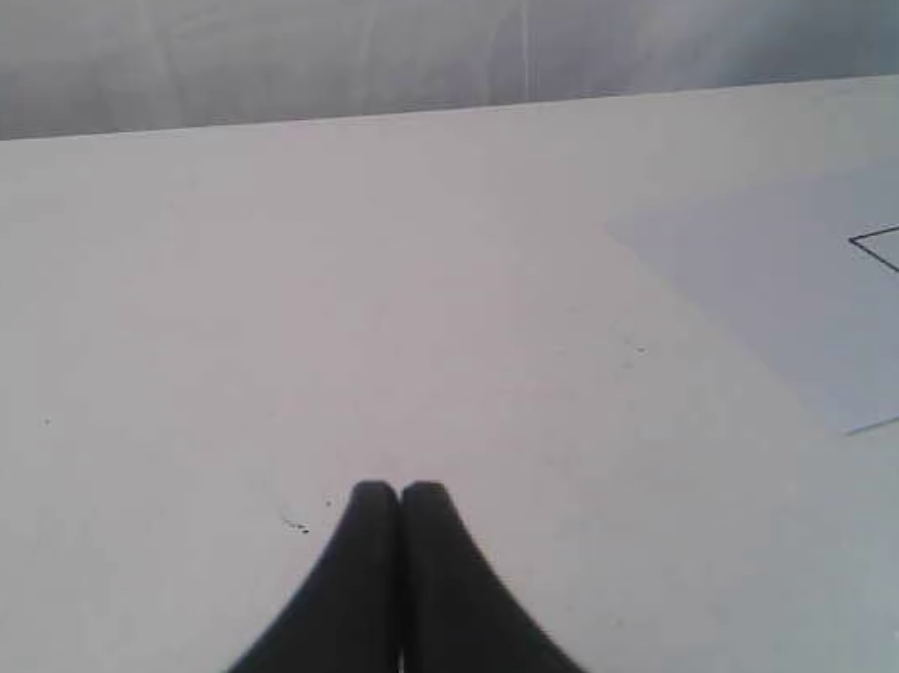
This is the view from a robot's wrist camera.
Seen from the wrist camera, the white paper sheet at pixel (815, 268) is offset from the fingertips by 23 centimetres to the right.
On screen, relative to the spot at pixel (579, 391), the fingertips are lower.
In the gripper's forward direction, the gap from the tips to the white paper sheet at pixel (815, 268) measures 33 centimetres.
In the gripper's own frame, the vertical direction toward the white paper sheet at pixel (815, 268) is down.
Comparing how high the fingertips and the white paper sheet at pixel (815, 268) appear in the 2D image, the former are lower.
